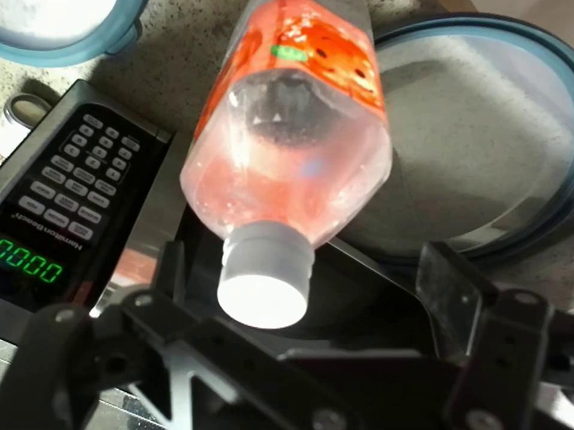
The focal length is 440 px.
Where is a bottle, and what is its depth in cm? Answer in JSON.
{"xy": [285, 171], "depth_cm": 16.4}
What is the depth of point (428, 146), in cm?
44.1
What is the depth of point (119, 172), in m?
0.374
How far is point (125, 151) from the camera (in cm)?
39.2
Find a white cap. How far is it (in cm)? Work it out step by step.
Position in the image: (266, 248)
Edge pixels: (258, 327), (273, 221)
Size in the image = √((273 - 258)² + (327 - 221)²) = 107 px
True size ≈ 3.8 cm
Distance = focal length · true size / size in the image = 440 · 3.8 / 107 = 15.6 cm
